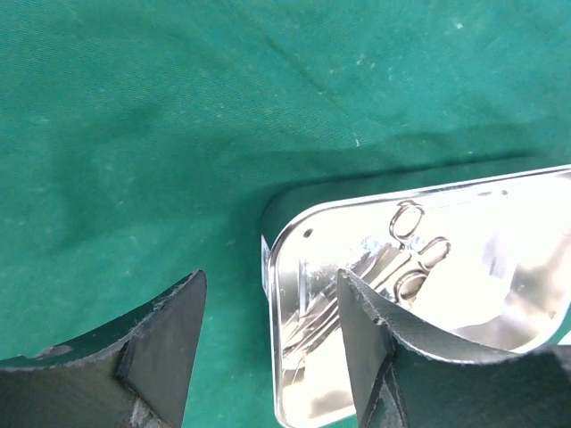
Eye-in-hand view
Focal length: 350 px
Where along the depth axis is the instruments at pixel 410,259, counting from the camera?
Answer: 25.1 centimetres
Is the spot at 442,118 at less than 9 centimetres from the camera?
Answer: no
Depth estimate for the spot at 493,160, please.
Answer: 24.3 centimetres
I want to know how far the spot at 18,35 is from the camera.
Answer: 13.3 centimetres
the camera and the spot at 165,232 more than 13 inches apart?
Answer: no
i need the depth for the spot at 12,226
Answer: 15.8 centimetres
